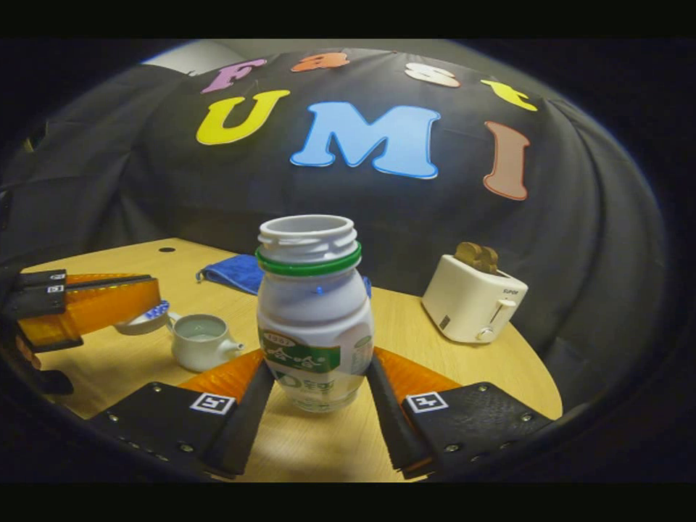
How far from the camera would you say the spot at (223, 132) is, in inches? 17.2in
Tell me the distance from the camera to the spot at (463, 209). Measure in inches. 18.7in
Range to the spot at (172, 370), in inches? 5.9in
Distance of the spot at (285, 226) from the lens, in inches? 4.1in
